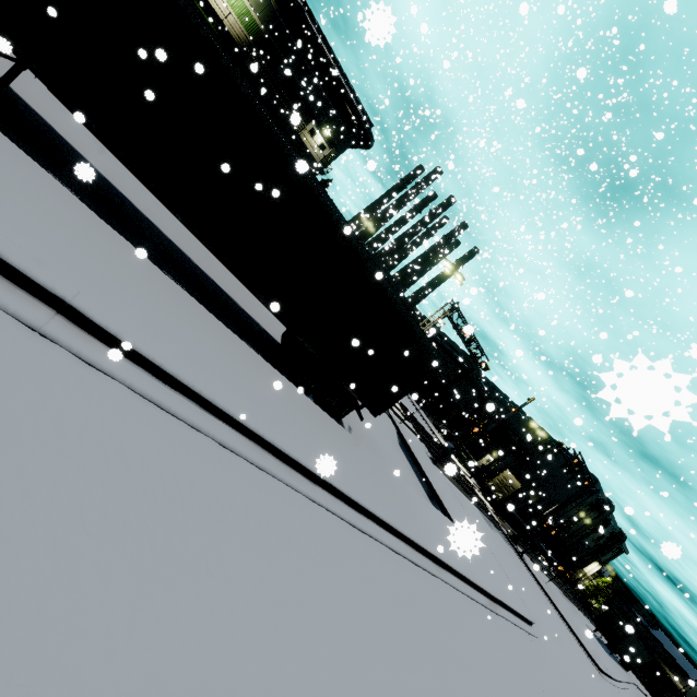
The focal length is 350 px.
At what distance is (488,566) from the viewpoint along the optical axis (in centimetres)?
1453

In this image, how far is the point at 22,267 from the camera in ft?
12.1

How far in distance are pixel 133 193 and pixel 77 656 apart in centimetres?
1085

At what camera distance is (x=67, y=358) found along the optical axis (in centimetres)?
376

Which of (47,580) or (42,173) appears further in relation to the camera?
(42,173)

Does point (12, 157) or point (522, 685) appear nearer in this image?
point (12, 157)

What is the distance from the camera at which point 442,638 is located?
694 cm

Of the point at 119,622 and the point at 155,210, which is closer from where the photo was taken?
the point at 119,622

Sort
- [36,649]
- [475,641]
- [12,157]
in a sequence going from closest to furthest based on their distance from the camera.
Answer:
[36,649] → [12,157] → [475,641]

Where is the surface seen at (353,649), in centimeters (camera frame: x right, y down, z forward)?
(6, 388, 449)

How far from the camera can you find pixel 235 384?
6096 mm

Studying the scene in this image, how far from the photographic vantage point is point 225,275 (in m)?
12.1

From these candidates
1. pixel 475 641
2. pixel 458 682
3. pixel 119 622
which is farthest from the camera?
pixel 475 641

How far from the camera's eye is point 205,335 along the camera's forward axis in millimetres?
6406

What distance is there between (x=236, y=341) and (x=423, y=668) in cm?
669

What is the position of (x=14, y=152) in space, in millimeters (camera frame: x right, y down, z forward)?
(-4902, -2873, 5135)

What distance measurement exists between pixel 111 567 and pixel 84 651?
552 millimetres

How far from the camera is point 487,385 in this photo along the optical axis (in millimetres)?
54751

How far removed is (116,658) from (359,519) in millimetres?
5323

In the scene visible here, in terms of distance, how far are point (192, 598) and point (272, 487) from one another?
229cm

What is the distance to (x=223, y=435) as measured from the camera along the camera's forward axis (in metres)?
5.09

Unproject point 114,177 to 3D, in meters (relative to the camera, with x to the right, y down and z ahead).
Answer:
(-6.33, -4.61, 9.45)

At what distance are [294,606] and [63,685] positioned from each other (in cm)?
250
